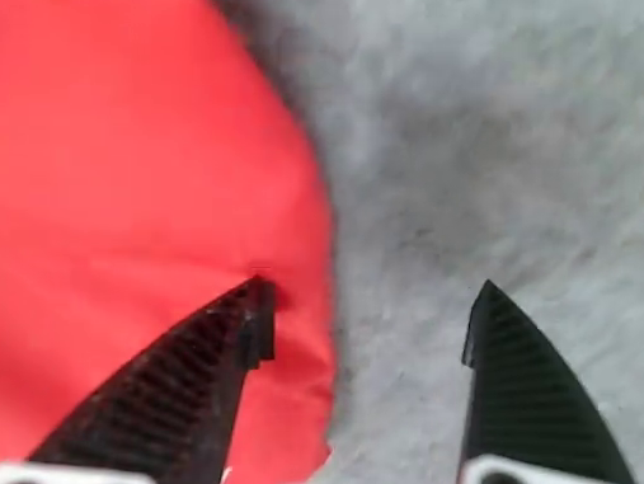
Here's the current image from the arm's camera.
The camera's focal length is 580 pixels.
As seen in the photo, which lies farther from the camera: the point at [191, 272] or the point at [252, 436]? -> point at [252, 436]
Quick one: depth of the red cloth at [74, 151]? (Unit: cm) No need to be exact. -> 11
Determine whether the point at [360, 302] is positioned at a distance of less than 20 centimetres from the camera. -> Yes.
